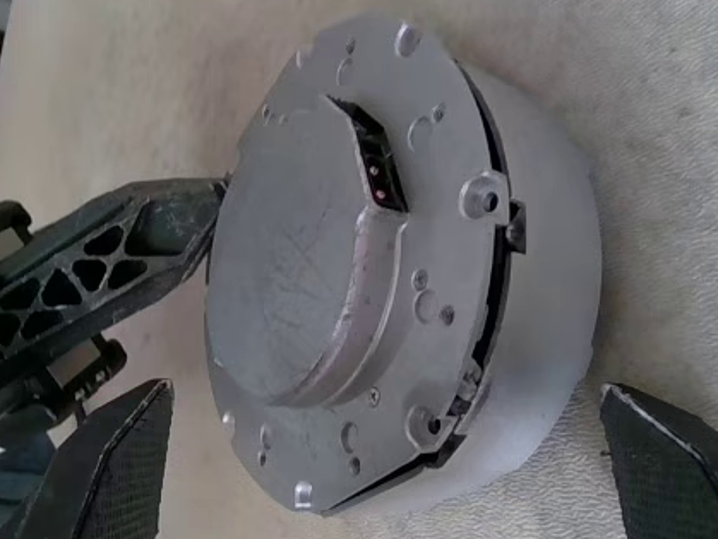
Let me know the depth of the housing near (523, 272).
=> Close to 0.098 m.
Is the camera closer to the point at (335, 74) than to the point at (514, 252)?
=> Nope.
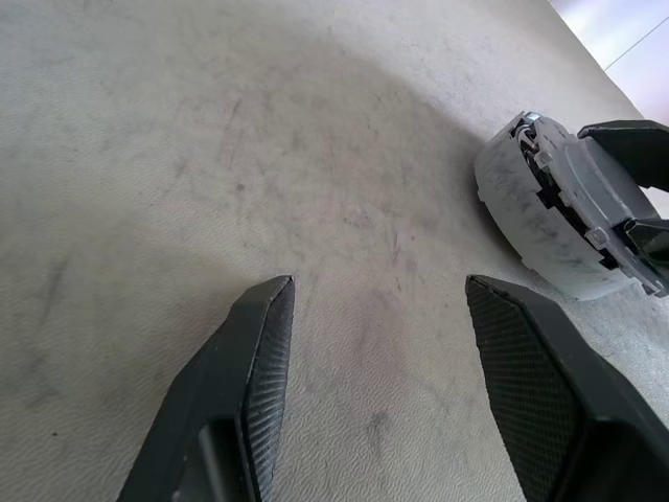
Let me know the depth of the motor housing near (506, 200).
=> Close to 0.130 m.
Is the camera closer to the point at (558, 354) than to the point at (437, 223)?
=> Yep.
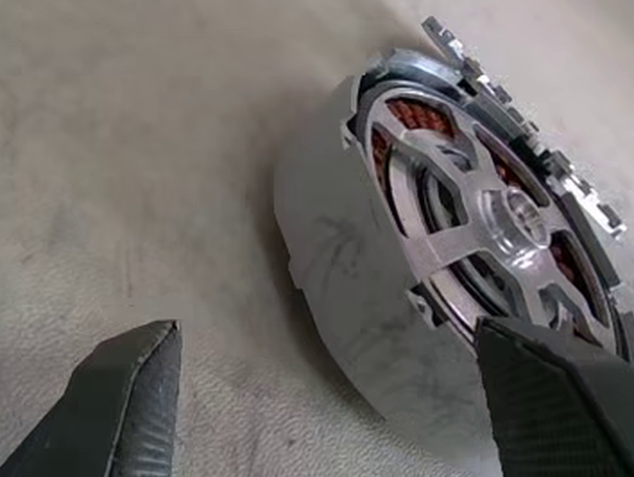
Let me know the depth of the point at (262, 390).
=> Close to 0.102 m.
Is the camera closer to the point at (584, 370) than to the point at (267, 346)?
=> Yep.
